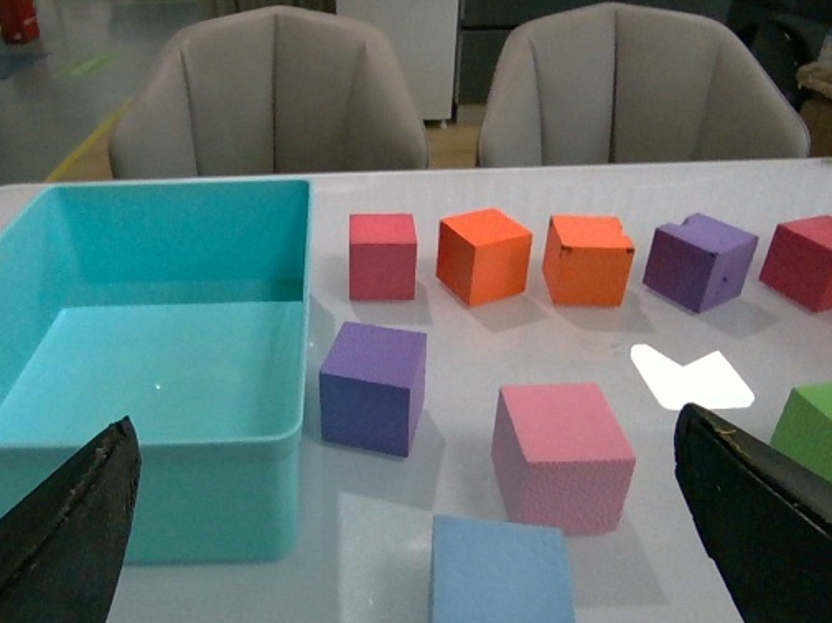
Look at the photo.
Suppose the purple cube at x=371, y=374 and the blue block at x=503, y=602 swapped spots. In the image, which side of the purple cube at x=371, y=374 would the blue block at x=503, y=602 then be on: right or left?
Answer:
left
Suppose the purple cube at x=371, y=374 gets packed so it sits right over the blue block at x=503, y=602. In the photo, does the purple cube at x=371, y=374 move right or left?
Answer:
right
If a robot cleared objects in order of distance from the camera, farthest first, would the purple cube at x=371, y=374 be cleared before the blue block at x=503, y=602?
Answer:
yes
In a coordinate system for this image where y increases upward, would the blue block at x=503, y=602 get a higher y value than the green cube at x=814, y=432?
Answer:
no
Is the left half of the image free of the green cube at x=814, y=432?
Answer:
yes
